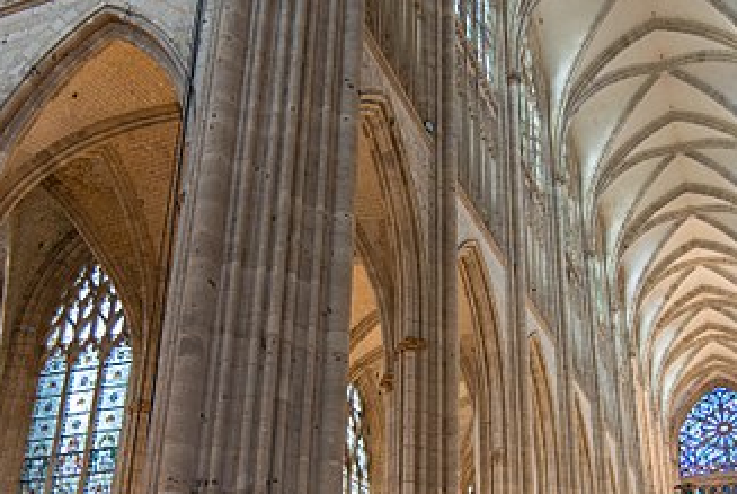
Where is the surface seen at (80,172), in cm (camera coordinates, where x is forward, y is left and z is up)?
(1696, 515, 125)

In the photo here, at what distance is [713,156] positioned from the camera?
31576 millimetres

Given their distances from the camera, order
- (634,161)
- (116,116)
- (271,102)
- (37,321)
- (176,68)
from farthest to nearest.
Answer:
1. (634,161)
2. (37,321)
3. (116,116)
4. (176,68)
5. (271,102)

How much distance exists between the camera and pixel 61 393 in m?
19.2

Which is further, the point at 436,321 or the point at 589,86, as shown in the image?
the point at 589,86

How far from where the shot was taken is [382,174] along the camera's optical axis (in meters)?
13.3

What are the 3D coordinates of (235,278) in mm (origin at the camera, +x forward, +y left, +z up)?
(7776, 1116, -300)

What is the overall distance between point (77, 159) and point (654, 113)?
21309mm

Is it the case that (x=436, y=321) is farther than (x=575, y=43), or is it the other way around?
(x=575, y=43)

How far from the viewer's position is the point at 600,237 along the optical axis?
3202 cm

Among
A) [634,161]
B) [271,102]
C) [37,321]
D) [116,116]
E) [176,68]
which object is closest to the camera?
[271,102]

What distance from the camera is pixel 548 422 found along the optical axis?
68.3 feet

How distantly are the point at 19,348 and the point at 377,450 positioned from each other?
948cm

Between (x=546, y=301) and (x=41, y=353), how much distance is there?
11.8m

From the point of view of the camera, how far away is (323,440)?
7.50 m

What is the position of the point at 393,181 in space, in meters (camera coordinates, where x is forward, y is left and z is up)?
(13.33, -0.41, 0.92)

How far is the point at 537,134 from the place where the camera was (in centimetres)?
2506

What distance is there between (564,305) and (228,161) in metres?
16.6

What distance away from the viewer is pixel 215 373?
23.9 feet

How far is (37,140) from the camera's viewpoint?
547 inches

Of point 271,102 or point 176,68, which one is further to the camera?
point 176,68

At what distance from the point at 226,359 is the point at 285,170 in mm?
2003

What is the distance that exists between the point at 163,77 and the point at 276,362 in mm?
7296
